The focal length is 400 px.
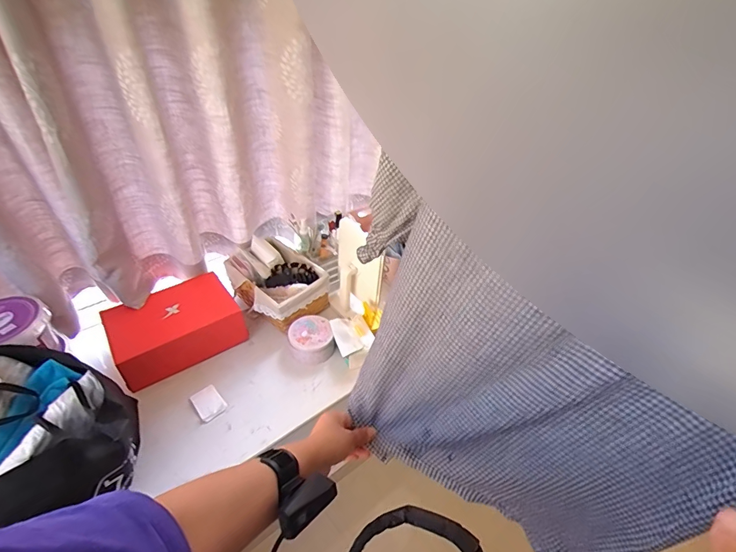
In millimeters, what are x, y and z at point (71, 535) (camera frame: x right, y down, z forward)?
(-205, 179, 278)

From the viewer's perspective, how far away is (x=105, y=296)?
1158mm

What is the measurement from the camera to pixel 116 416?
774 millimetres

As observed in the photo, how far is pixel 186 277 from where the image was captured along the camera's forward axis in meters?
1.27

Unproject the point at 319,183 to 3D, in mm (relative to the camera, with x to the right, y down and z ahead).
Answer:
(-169, -320, 1399)

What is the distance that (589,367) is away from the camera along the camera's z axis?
1.222 ft

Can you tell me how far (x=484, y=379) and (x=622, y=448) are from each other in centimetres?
14.1

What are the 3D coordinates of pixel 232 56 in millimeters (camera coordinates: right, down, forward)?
(-332, -539, 988)

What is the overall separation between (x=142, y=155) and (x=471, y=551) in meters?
1.28

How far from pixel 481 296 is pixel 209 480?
1.087 ft

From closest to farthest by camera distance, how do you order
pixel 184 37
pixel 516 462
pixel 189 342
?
pixel 516 462, pixel 184 37, pixel 189 342

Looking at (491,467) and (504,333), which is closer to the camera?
(504,333)

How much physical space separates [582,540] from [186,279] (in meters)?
1.19

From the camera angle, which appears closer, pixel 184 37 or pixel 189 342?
pixel 184 37

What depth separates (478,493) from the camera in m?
0.54

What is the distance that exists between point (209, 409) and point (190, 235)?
483 millimetres

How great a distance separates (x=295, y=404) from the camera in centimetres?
108.6

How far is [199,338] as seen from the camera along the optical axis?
109.8 cm

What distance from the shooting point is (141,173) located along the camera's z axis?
105.9cm

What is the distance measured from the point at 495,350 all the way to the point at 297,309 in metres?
0.83

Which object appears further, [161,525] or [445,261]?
[445,261]

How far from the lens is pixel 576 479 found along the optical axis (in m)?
0.44

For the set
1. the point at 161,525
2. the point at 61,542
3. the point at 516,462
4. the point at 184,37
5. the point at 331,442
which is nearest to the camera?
the point at 61,542
